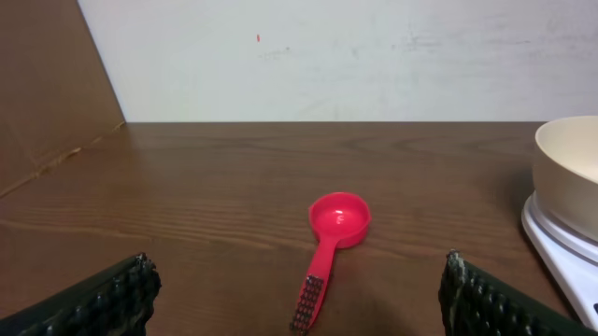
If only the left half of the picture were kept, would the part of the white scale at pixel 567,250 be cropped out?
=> Yes
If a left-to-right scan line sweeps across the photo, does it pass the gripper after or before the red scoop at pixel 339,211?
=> Before
